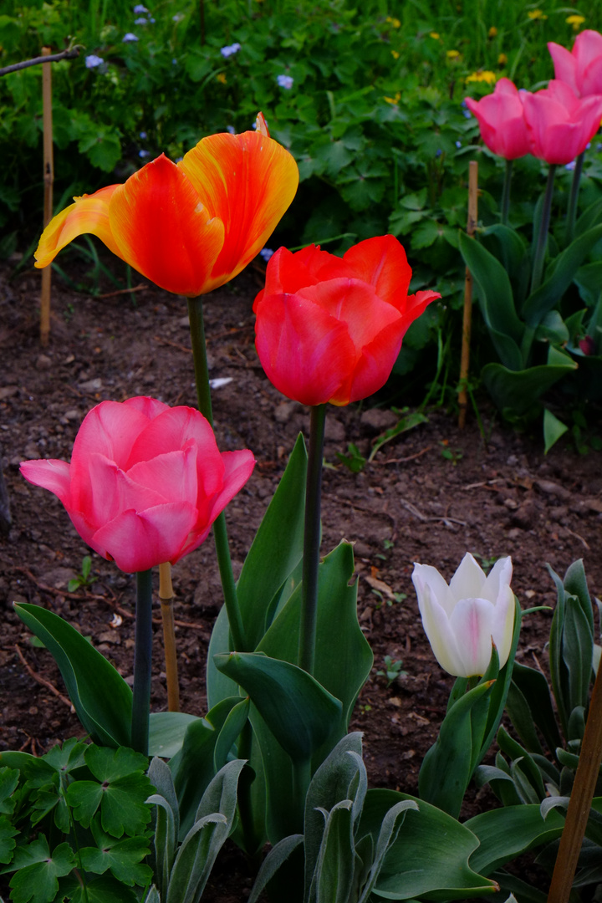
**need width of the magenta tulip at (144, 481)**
Roughly 9.8 cm.

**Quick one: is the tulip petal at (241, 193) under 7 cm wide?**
yes

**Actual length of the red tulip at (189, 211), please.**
12.0 cm, roughly.

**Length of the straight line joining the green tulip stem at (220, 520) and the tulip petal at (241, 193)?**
16.5 cm or so.

